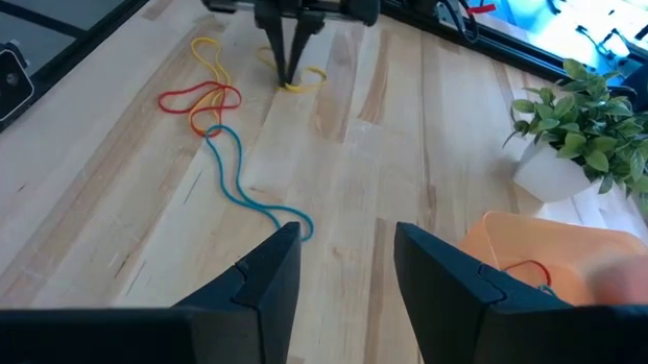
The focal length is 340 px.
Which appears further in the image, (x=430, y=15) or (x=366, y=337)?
(x=430, y=15)

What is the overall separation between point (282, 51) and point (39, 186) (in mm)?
255

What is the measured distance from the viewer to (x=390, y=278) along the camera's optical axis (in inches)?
11.53

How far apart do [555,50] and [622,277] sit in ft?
1.620

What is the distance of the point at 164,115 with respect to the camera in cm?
31.9

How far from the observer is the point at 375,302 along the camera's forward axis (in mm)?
276

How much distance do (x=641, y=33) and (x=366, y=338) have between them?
4.907 m

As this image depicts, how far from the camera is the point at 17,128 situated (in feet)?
0.879

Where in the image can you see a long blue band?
(240,183)

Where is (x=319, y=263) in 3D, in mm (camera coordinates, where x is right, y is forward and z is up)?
(-4, 281, -67)

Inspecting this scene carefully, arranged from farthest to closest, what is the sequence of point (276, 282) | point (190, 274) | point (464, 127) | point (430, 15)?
point (430, 15), point (464, 127), point (190, 274), point (276, 282)

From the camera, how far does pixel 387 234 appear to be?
31.8cm

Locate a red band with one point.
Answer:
(196, 97)

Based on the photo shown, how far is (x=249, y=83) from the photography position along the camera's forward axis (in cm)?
37.8

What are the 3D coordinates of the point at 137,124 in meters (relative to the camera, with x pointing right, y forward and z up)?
(-0.168, 0.304, 0.052)

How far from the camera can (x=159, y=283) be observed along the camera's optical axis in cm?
23.6

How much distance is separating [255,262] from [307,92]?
1.137 ft

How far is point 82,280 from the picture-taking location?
222 millimetres

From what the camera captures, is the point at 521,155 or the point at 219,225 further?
the point at 521,155
